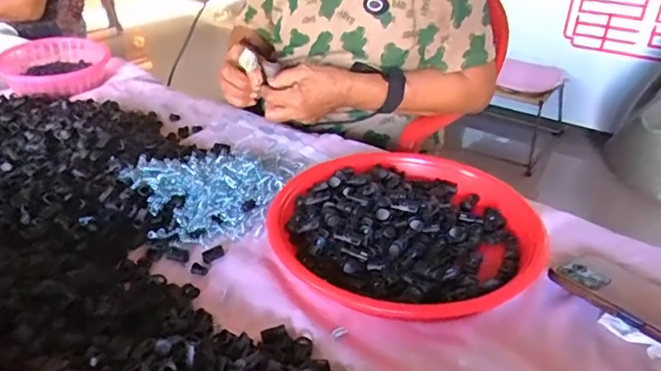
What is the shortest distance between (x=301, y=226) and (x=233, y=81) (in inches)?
12.15

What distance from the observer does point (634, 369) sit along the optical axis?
375mm

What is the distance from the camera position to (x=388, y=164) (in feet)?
1.97

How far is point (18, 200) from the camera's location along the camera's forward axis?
461mm

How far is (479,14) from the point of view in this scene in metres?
0.72

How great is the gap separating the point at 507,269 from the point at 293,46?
538mm

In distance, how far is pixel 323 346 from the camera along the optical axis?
383 mm

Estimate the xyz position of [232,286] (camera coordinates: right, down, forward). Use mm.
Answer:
(-85, 87, 441)

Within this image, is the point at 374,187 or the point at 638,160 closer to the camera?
the point at 374,187

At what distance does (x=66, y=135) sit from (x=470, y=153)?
4.100 ft

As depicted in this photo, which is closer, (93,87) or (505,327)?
(505,327)

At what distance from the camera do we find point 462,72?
2.395 ft

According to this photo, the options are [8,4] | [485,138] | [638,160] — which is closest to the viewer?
[8,4]

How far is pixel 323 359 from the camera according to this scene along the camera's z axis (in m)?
0.37

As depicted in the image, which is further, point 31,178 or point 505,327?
point 31,178

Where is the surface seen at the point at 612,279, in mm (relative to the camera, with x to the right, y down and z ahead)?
(240, 80, 438)

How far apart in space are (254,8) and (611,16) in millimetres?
1311

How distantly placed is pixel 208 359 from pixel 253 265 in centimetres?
13.1

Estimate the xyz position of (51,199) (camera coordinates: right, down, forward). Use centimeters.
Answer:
(-25.9, 1.3, 47.0)

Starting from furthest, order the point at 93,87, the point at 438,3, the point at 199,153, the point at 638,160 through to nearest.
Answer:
the point at 638,160 → the point at 93,87 → the point at 438,3 → the point at 199,153

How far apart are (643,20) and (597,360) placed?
165.5cm

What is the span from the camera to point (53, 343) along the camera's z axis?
0.33 metres

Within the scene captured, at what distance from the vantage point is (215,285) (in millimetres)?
442
